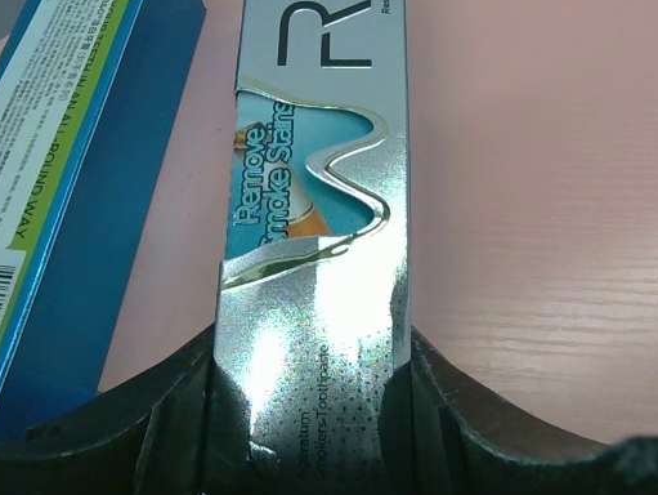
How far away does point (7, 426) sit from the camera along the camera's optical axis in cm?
13.0

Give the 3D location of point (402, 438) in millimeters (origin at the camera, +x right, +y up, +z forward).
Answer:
(15, -39, 102)

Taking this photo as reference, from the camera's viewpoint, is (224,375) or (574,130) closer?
(224,375)

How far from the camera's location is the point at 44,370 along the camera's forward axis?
0.465 ft

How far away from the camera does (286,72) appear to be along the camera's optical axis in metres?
0.134

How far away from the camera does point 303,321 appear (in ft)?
0.367

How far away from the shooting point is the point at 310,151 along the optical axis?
126 mm

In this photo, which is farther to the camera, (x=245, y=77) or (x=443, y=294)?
(x=443, y=294)

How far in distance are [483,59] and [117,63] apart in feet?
0.435

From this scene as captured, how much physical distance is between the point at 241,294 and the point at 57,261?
0.215 feet

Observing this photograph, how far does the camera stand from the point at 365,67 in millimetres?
133

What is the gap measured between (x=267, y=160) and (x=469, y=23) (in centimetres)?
12.4

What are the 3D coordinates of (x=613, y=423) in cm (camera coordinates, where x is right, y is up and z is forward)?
(8.2, -5.0, 14.0)

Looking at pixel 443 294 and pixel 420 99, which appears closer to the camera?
pixel 443 294

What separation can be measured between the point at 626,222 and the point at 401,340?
0.101m

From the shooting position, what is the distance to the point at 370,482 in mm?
100

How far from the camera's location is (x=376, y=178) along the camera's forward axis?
0.403ft

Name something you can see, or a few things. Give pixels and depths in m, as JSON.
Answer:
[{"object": "silver carton", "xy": [316, 258], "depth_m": 0.117}, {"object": "blue carton", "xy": [45, 166], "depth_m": 0.151}]
